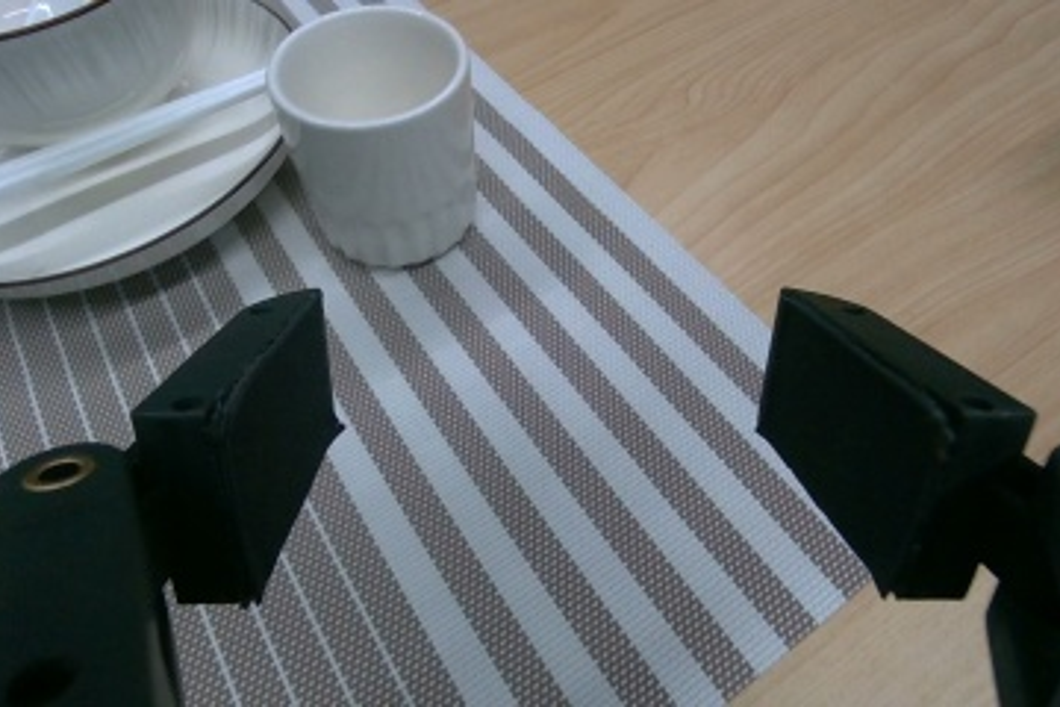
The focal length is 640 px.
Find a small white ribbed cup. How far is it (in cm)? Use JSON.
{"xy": [375, 134], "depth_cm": 18.5}
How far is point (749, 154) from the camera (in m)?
0.273
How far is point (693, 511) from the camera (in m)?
0.192
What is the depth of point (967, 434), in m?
0.071
